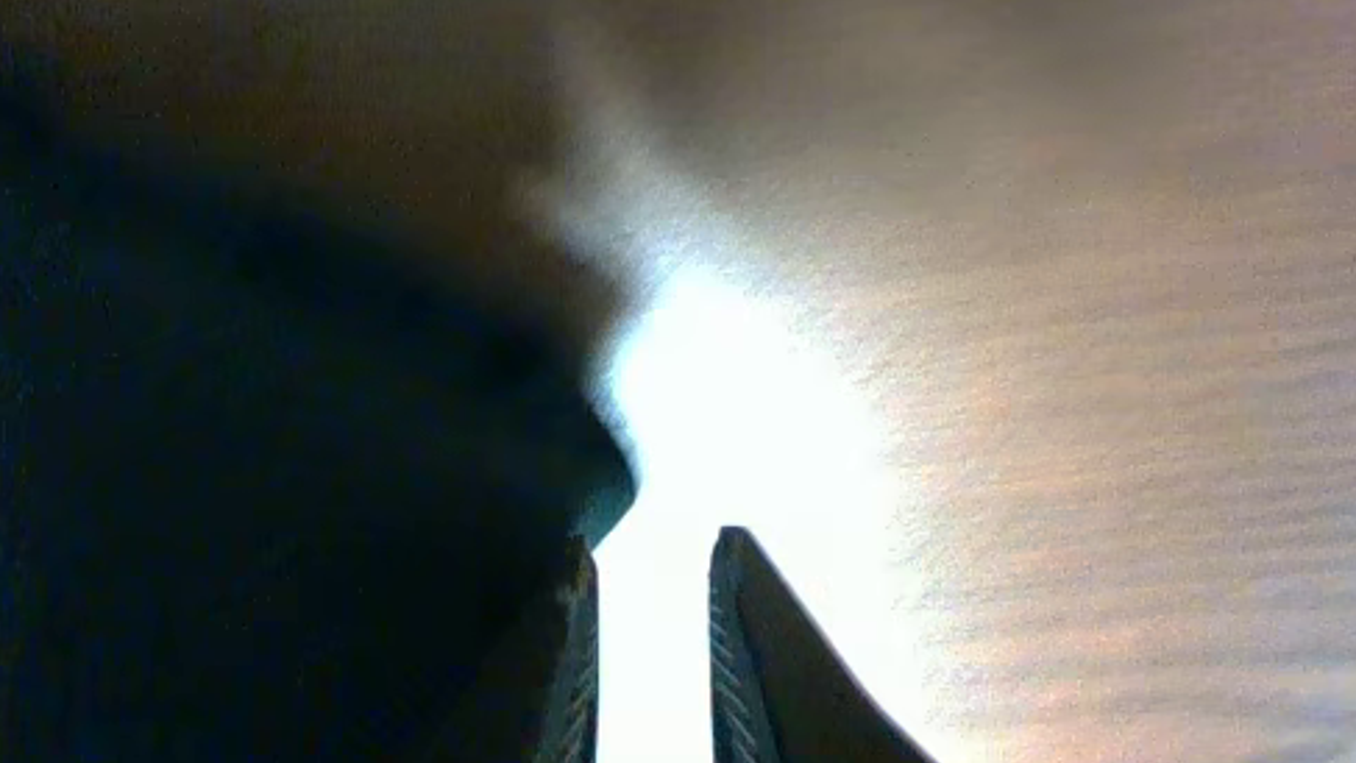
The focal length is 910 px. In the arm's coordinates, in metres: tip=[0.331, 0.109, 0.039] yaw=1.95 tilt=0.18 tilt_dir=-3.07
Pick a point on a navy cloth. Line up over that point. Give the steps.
Navy cloth: pixel (187, 480)
Going straight down, the gripper lands at: (629, 405)
Offset right in the picture: about -0.061 m
Offset up in the picture: about -0.001 m
Picture right, in the arm's axes = (cos(yaw), sin(yaw)) = (cos(1.95), sin(1.95)) = (-0.370, 0.929)
Picture up, in the arm's axes = (-sin(yaw), cos(yaw)) = (-0.929, -0.370)
Move = offset right * picture right + offset up * picture up = -0.061 * (-0.370, 0.929) + (-0.001) * (-0.929, -0.370) = (0.023, -0.056) m
Goal = tip + move = (0.331, 0.109) + (0.023, -0.056) = (0.354, 0.053) m
Distance to move = sqrt(0.023^2 + (-0.056)^2) = 0.061 m
Lined up to begin with (within 0.02 m)? 0.061 >= 0.02, so no
